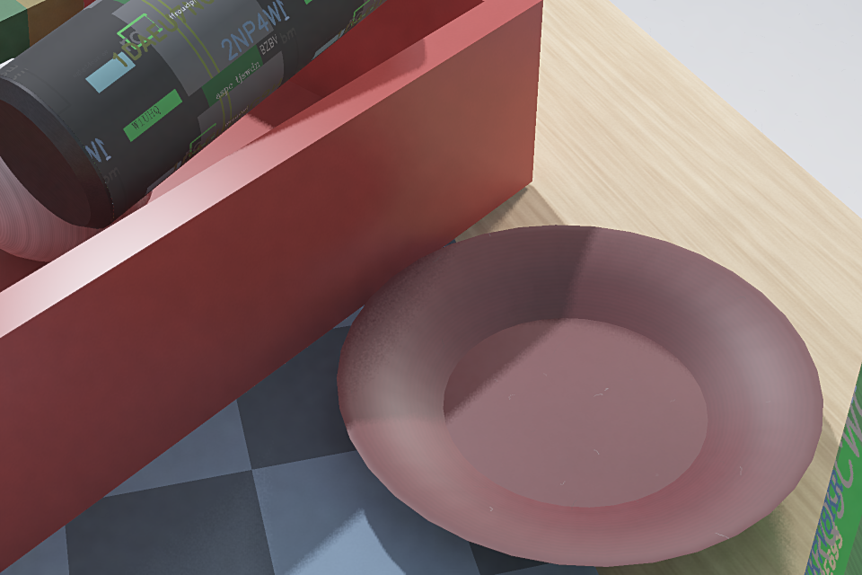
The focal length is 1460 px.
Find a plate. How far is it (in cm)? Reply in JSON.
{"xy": [580, 395], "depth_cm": 44.3}
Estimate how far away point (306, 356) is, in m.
0.462
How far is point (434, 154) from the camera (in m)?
0.473
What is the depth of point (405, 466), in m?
0.407
